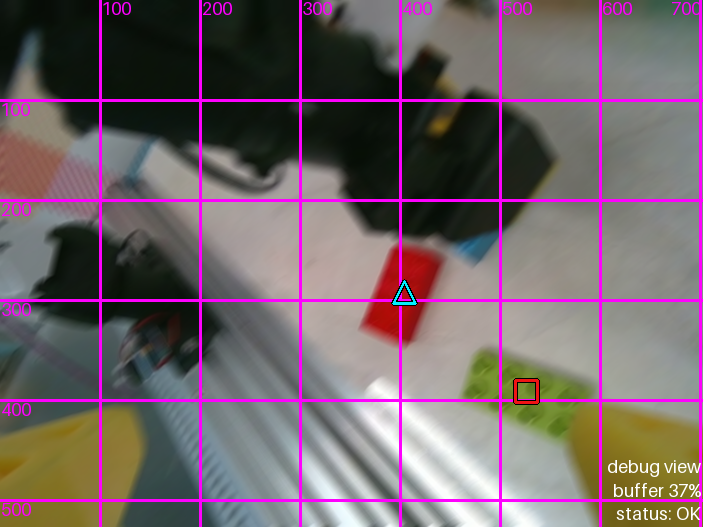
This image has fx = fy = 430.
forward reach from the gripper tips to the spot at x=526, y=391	115 mm
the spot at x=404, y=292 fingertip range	204 mm
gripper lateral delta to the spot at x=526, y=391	Right by 98 mm
